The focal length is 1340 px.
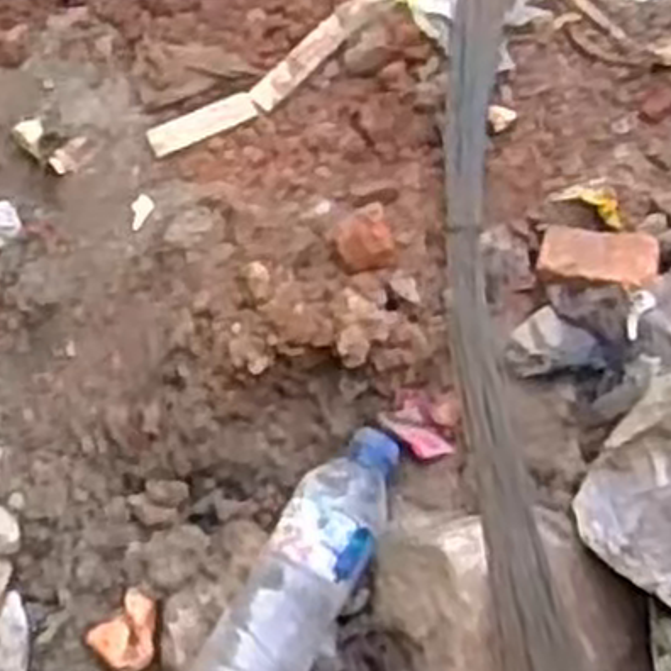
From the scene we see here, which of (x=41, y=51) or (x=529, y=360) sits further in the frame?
(x=41, y=51)

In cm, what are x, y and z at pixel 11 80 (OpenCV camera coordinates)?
(-26.4, -20.8, 109.1)

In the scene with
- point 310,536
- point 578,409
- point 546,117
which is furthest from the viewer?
point 546,117

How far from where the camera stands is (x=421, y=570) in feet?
2.88

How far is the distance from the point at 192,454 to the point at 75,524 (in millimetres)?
92

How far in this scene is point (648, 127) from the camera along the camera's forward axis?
42.64 inches

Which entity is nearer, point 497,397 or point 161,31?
point 497,397

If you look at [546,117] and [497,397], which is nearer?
[497,397]

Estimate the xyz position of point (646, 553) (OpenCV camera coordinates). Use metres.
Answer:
(0.205, 0.143, 0.884)

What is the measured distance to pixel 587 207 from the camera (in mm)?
1035

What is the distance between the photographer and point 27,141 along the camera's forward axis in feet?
3.43

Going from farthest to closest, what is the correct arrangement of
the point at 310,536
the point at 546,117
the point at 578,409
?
1. the point at 546,117
2. the point at 578,409
3. the point at 310,536

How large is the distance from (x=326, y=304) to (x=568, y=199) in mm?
238

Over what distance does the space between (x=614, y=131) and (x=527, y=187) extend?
89 mm

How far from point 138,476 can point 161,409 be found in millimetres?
50

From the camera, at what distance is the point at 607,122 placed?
1.06 meters

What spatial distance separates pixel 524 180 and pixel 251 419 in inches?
11.37

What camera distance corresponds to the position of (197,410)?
0.93m

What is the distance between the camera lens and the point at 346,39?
1.07 meters

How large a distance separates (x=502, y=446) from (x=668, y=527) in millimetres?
120

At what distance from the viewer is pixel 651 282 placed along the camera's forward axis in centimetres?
98.4

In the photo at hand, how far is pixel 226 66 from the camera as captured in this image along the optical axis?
1074 mm

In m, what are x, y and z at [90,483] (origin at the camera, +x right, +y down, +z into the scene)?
(-0.171, 0.103, 0.941)
